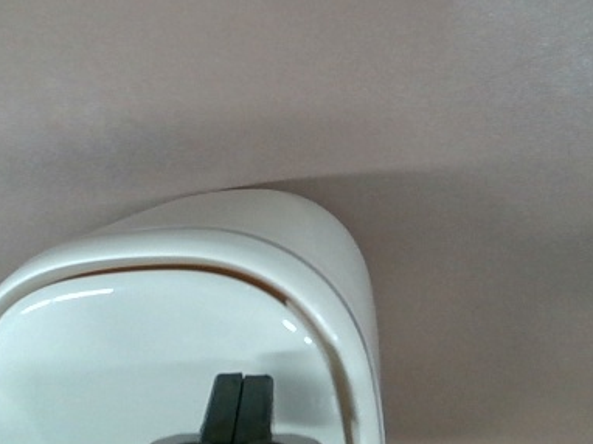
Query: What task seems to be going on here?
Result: The gripper seems to be positioned over a glossy object, but the exact task isn't clear.
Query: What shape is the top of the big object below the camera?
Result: It has a rounded outline with smoothly curved corners.
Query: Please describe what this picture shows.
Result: A dark two-fingered gripper is in front of a glossy white object with a rounded rim and an inset panel, against a plain pinkish-grey surface.
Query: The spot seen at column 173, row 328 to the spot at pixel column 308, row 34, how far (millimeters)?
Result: Roughly 160mm.
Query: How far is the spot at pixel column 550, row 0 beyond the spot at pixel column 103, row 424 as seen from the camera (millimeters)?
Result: Roughly 78mm.
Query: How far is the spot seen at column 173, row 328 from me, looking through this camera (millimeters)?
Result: Roughly 160mm.
